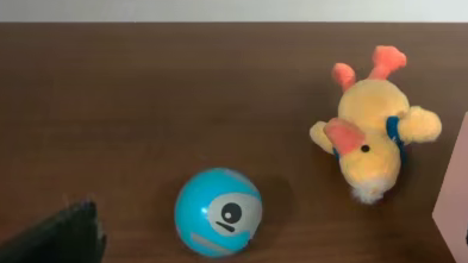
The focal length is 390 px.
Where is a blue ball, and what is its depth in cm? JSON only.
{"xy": [218, 207], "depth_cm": 24.0}
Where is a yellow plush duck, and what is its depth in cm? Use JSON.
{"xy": [366, 136], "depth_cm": 31.3}
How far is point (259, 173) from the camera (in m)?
0.339
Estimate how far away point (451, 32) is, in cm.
60.5
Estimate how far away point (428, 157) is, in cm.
36.1
